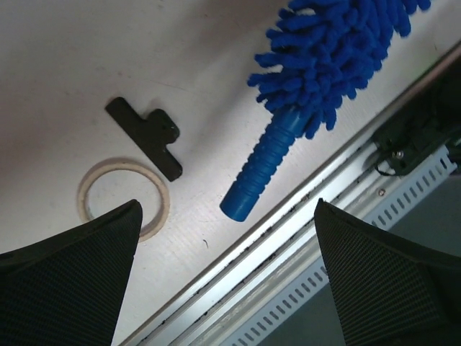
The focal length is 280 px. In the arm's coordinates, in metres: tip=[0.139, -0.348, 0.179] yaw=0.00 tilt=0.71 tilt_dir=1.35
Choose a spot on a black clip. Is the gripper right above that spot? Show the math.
Black clip: at (157, 131)
Where the gripper would land: (200, 161)
Gap right in the image ≈ -0.043 m
Gap up in the image ≈ 0.033 m
Image right, in the arm's axes = (cos(yaw), sin(yaw)) = (cos(0.00), sin(0.00)) = (1.000, 0.000)
Image up, in the arm's axes = (-sin(yaw), cos(yaw)) = (0.000, 1.000)
Move = gap right * image right + gap up * image up = -0.043 * (1.000, 0.000) + 0.033 * (0.000, 1.000) = (-0.043, 0.033) m
New position = tip + move = (0.139, -0.348) + (-0.043, 0.033) = (0.096, -0.315) m
Length of the move = sqrt((-0.043)^2 + 0.033^2) = 0.054 m
Lined up (within 0.02 m)? 0.054 >= 0.02, so no
